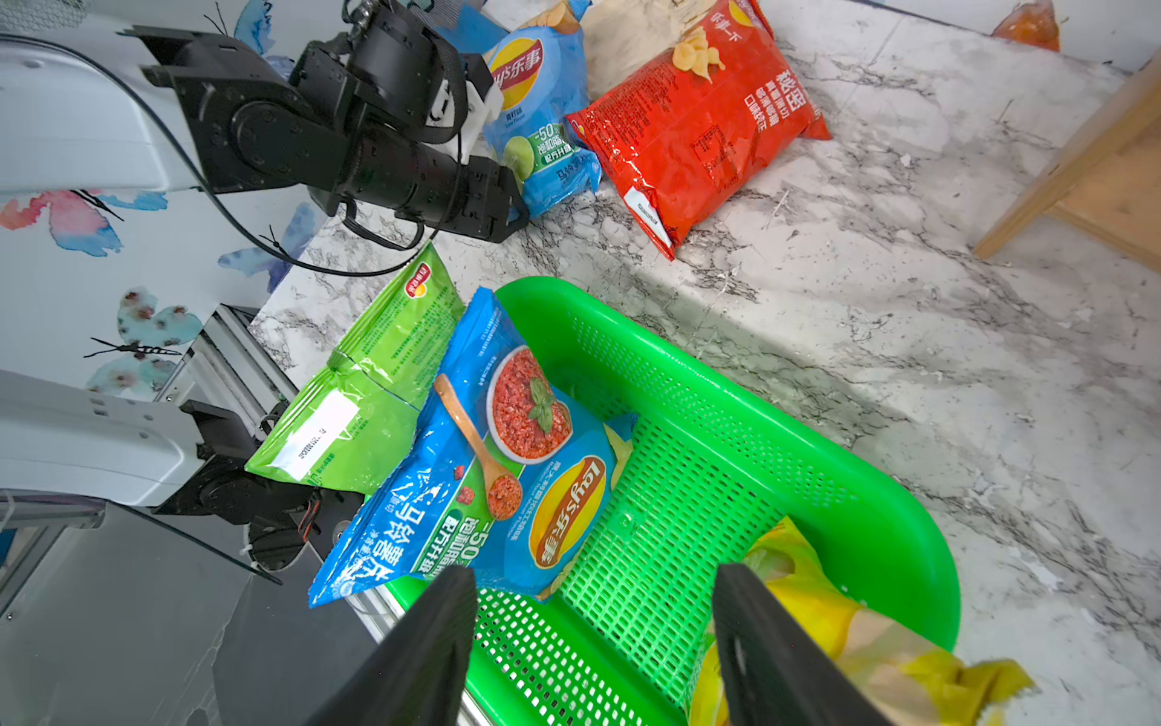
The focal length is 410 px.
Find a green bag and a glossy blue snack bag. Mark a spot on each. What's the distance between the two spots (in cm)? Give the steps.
Green bag: at (340, 440), depth ≈ 24.9 cm
Glossy blue snack bag: at (514, 527), depth ≈ 24.8 cm
Gap across the image ≈ 11.8 cm
Depth gap = 24.9 - 24.8 = 0.1 cm
Distance = √(gap across the image² + depth gap²) = √(11.8² + 0.1²) = 11.8 cm
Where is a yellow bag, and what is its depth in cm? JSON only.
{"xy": [904, 674], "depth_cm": 15.9}
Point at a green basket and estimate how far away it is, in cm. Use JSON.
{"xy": [586, 659], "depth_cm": 33.9}
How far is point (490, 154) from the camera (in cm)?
43.7
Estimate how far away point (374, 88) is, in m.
0.247
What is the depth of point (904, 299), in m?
0.355
